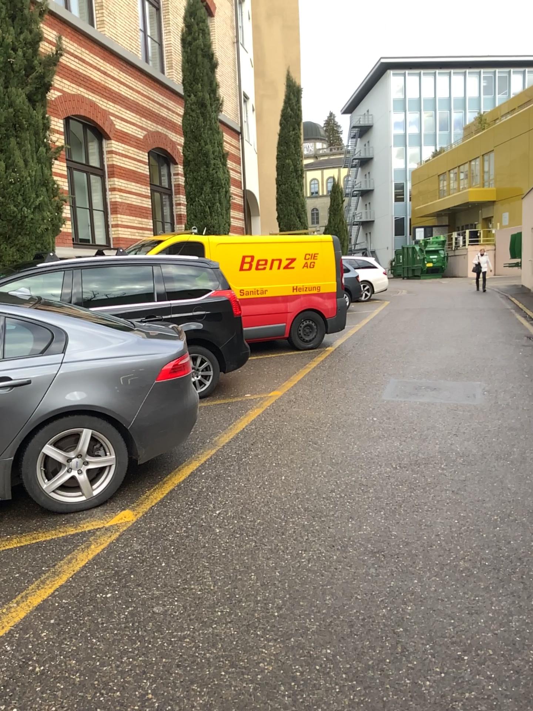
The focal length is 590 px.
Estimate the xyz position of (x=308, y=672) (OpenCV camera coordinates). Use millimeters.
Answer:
(162, 1230, 2234)

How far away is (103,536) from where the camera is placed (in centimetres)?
338

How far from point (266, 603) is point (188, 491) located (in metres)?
1.42

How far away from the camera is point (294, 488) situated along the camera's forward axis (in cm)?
398

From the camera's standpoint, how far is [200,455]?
4.67 m

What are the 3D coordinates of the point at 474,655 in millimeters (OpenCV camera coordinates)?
(815, 1198, 2293)

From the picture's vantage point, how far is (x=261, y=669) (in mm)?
2256

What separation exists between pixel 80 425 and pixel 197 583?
134cm

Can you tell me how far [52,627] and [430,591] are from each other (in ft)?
5.55

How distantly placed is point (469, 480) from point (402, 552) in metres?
1.12

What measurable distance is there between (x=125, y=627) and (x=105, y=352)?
187 cm

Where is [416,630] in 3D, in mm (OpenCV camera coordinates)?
(629, 1177, 2451)

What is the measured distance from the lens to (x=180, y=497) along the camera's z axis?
3.89 meters

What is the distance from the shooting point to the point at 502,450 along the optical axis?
14.6 feet

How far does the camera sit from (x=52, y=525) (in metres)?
3.52

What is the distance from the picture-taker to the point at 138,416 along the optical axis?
3861 mm

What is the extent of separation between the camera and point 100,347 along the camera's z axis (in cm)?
403

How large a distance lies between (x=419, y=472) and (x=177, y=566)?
194cm
